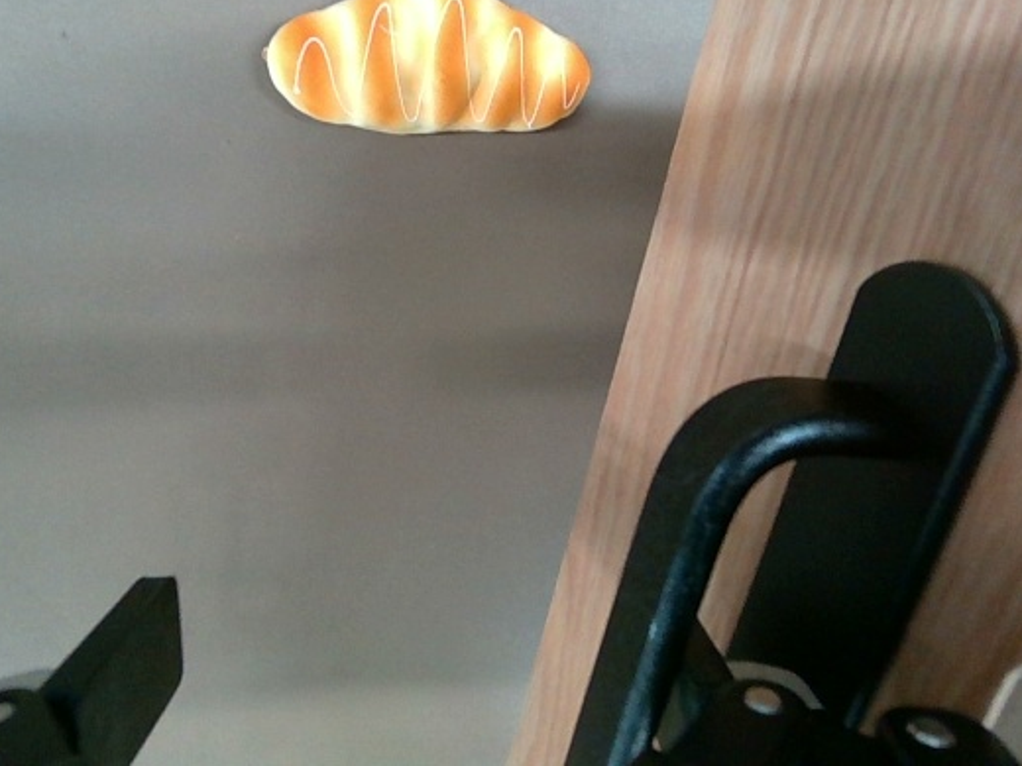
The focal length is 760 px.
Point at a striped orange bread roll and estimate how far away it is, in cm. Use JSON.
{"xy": [421, 54], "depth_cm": 29.8}
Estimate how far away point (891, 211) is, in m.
0.128
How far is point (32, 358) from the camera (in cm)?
34.9
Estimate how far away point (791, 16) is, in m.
0.155
